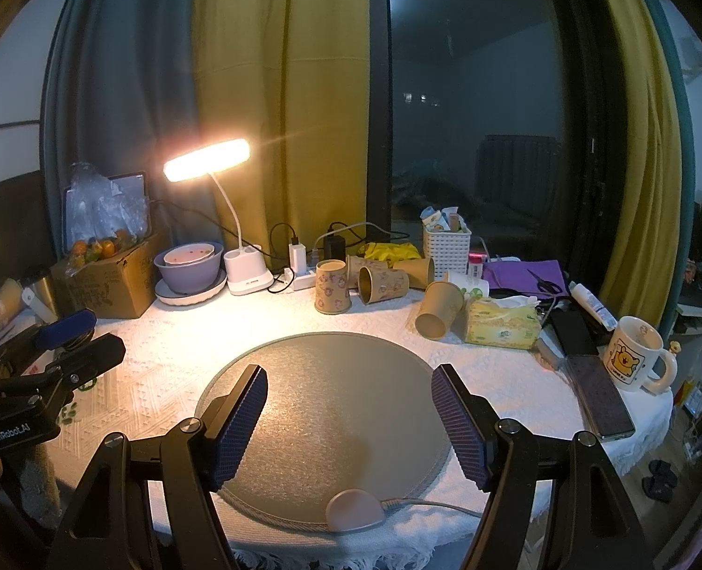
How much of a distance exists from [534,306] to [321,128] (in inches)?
20.61

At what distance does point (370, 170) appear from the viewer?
64.4 cm

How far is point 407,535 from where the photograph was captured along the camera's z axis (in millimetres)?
174

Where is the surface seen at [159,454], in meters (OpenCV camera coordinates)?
(-0.056, 0.049, 0.059)

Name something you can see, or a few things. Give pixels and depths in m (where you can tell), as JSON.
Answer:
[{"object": "plate", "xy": [193, 299], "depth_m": 0.526}, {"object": "mug", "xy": [634, 355]}, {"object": "phone", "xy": [599, 397]}, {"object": "white basket", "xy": [447, 248], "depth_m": 0.595}, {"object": "tissue pack", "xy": [503, 325], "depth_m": 0.389}, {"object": "pink puck", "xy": [353, 509], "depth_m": 0.193}]

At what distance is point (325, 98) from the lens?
1.623ft

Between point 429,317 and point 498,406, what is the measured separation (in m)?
0.17

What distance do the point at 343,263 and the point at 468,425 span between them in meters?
0.46

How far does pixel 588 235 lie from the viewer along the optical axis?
2.587 feet

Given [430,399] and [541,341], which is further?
[541,341]

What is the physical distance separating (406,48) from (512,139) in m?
0.45

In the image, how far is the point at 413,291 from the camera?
0.60 m

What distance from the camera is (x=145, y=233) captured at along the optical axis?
0.54 m

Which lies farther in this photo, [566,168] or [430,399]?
[566,168]

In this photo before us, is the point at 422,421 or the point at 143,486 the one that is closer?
the point at 143,486

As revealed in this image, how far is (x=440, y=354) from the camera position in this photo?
0.41 meters

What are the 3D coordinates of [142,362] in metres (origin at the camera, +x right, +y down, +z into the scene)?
(-0.335, 0.124, 0.362)

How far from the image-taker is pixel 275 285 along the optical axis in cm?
62.6
